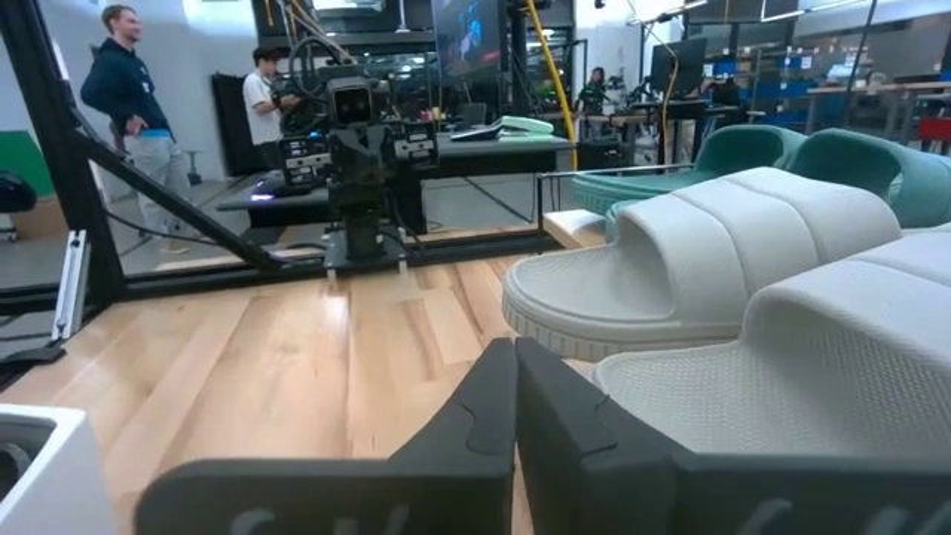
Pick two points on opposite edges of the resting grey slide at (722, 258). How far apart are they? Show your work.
True size ≈ 13.2 cm
Edges: (513, 325), (887, 207)
Apparent size = √((887 − 513)² + (325 − 207)²) = 392 px
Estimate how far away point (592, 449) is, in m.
0.061
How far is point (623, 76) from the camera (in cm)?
529.8
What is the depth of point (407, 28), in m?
4.956
